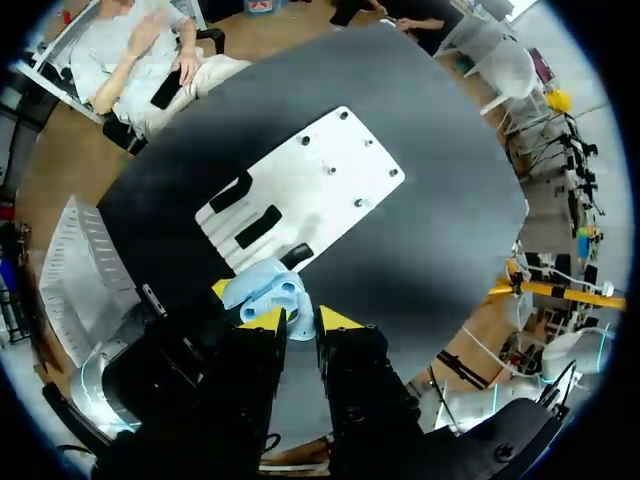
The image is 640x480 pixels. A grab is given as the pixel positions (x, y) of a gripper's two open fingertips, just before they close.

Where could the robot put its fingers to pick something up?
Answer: [[226, 184], [242, 207]]

